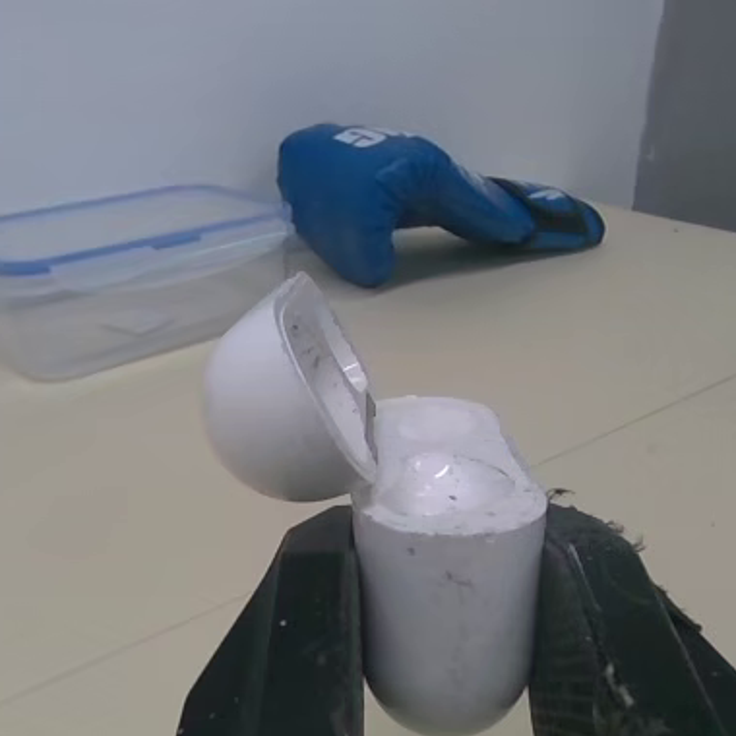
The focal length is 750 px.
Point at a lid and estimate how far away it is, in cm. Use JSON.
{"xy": [287, 401], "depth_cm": 7.2}
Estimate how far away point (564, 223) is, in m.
0.665
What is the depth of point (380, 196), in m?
0.554
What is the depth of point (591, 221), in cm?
68.1
